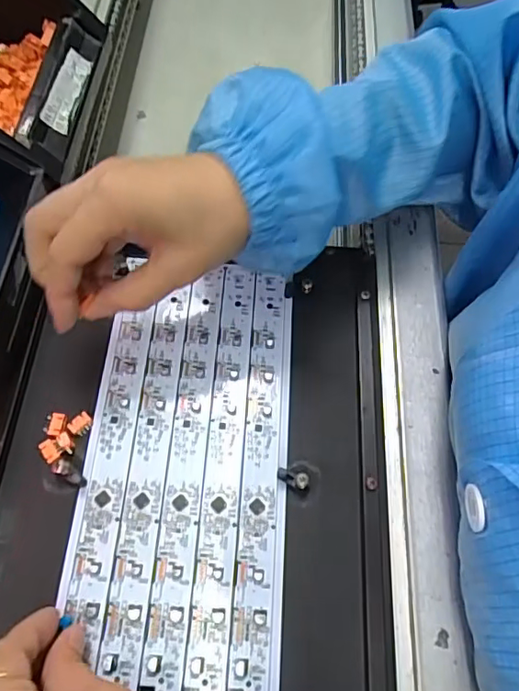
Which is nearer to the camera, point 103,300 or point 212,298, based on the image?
point 103,300

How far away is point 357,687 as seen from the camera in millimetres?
298

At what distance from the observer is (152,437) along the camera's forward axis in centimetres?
34.5

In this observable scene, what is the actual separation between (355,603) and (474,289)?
204 mm

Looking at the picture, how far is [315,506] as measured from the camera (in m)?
0.333

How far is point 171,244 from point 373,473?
0.589 ft

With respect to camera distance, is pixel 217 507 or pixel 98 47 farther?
pixel 98 47

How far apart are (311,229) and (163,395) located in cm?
14.8

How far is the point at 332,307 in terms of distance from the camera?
0.382m

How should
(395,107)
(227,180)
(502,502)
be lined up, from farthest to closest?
(395,107), (227,180), (502,502)

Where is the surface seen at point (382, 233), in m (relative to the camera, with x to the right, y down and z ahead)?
(0.092, -0.084, 0.401)

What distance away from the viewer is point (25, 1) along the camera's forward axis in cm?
38.1

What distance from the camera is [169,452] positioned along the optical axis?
0.342m

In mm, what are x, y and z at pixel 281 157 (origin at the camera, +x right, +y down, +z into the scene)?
(11, -93, 261)

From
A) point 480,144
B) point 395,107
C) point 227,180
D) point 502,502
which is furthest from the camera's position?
point 480,144

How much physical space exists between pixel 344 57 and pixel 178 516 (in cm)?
80.5

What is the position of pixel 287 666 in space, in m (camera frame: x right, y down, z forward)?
(0.015, 0.166, 0.303)

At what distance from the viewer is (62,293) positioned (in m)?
0.274

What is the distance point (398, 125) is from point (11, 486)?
0.997 feet

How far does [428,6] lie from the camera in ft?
3.944

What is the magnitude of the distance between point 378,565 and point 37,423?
216 mm

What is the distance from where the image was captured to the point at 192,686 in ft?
0.979

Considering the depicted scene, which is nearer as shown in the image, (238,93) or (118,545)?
(238,93)
